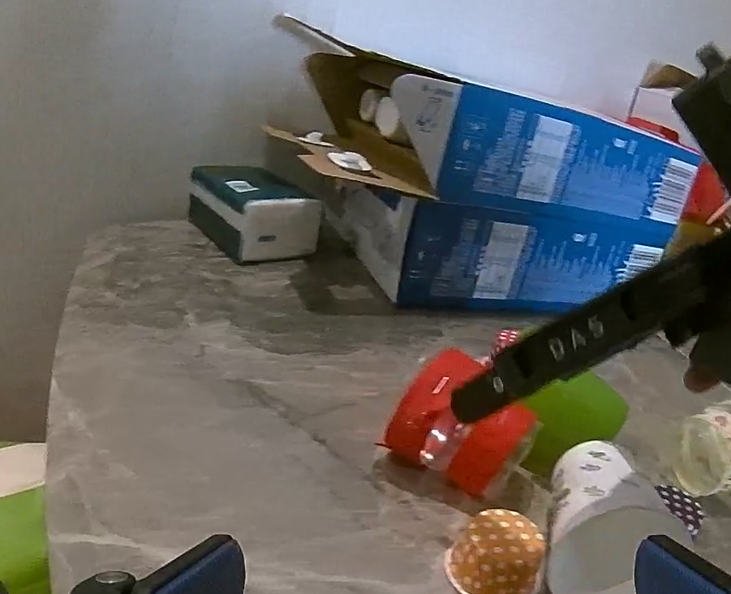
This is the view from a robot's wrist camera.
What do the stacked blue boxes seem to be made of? They seem to be made of printed cardboard.
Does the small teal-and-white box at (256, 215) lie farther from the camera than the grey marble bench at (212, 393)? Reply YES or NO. YES.
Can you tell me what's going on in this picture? A black gripper-like tool reaches over a grey marbled tabletop holding a red and clear roll, paper cups, a green object and some boxes, including two stacked blue ones at the back.
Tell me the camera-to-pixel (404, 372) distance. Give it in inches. 17.6 in.
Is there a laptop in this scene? No, there isn't.
